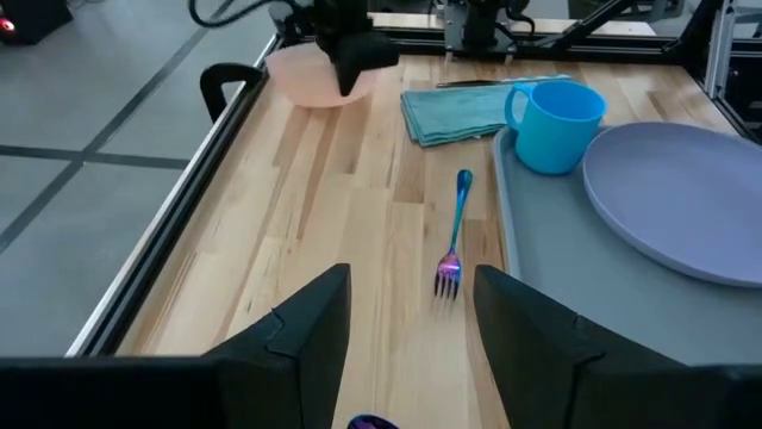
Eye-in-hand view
If I add a logo on one half, which half makes it overlap the blue cup, right or left?
a. right b. left

a. right

As seen from the camera, a string stretched from the gripper to the blue cup would run in which direction, left or right?
a. right b. left

a. right

